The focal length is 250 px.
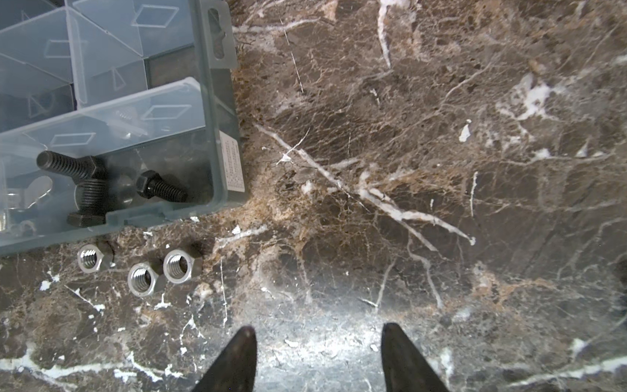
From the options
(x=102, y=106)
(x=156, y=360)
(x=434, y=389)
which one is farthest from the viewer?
(x=156, y=360)

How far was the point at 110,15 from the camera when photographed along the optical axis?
0.164 m

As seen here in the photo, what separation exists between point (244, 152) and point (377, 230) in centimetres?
11.2

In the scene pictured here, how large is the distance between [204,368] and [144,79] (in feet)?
0.708

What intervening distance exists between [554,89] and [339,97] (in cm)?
13.9

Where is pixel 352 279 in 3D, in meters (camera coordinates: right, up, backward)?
(0.028, -0.054, -0.173)

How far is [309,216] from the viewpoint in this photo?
0.592 ft

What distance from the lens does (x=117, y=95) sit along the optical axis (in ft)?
0.574

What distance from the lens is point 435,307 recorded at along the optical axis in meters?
0.162

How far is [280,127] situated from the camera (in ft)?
0.616

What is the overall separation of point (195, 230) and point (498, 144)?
22.3 cm

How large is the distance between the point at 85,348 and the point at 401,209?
0.270 metres

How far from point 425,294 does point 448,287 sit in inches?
0.61

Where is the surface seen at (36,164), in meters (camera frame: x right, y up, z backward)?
(-0.191, 0.021, -0.177)

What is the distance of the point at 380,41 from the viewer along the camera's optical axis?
0.178 metres

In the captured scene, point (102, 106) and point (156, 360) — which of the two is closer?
point (102, 106)

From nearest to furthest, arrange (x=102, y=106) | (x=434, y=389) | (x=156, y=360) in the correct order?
(x=434, y=389), (x=102, y=106), (x=156, y=360)

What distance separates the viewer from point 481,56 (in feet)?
0.543

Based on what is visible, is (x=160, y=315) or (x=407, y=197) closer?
(x=407, y=197)

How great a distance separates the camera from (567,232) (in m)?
0.151

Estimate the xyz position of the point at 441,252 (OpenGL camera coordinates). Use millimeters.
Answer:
(86, -35, -163)

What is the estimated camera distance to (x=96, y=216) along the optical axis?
0.194 metres

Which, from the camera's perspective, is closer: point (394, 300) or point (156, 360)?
point (394, 300)
